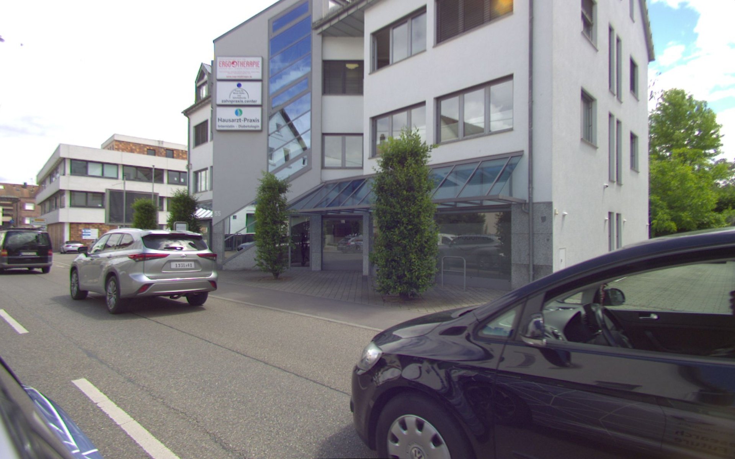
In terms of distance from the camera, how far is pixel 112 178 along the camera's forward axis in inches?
1869

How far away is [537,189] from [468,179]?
6.81ft

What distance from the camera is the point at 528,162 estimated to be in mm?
10321

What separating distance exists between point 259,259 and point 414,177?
23.7 feet

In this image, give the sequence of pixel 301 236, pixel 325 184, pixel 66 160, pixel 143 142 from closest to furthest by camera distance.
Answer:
1. pixel 325 184
2. pixel 301 236
3. pixel 66 160
4. pixel 143 142

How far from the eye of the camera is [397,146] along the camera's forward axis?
30.1 ft

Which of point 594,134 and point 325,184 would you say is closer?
point 594,134

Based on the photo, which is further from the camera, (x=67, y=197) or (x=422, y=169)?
(x=67, y=197)

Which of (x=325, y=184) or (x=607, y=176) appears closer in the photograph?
(x=607, y=176)

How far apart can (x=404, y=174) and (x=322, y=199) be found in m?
6.65

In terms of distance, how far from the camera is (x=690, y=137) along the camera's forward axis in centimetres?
3016

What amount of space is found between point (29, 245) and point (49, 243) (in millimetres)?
789

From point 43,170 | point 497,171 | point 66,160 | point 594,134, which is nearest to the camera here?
point 497,171

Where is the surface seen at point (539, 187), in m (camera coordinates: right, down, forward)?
(4.71, -1.04, 10.12)

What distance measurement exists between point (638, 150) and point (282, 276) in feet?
55.0

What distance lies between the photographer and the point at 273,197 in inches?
526

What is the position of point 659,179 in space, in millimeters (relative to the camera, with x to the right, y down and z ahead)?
(19693, -3116, 25292)

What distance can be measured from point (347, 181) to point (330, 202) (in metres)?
1.48

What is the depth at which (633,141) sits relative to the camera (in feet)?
57.5

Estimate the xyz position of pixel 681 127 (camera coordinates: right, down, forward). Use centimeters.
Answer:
(2569, -784, 3063)

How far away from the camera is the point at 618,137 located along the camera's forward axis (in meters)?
15.1

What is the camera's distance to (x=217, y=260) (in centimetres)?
795

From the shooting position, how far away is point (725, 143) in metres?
29.3
